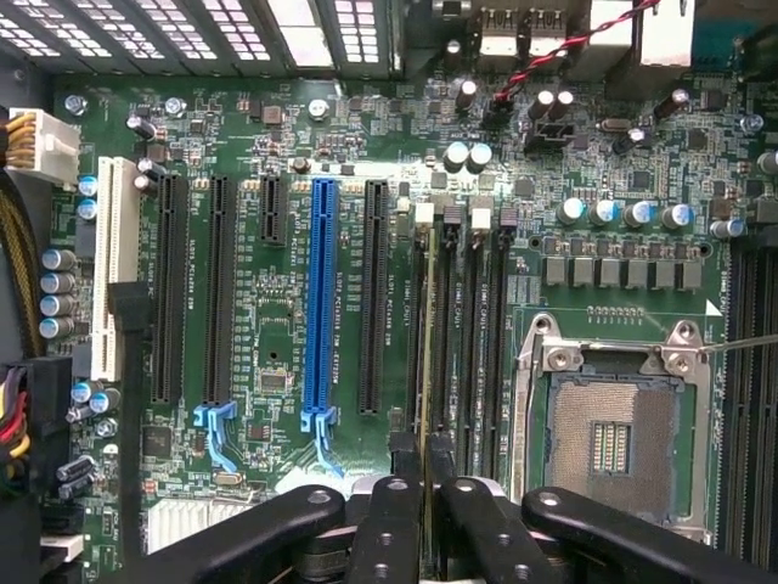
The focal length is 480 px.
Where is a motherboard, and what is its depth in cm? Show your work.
Pixel: (368, 264)
Endpoints: (50, 328), (726, 317)
Span in pixels = √((726 − 50)² + (328 − 317)²) = 676 px
Real span ≈ 26.7 cm
Distance from the camera = focal length × real span ÷ span in pixels = 480 × 26.7 ÷ 676 = 19.0 cm
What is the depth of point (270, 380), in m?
0.193
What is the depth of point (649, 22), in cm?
15.8
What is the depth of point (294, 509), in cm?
9.3
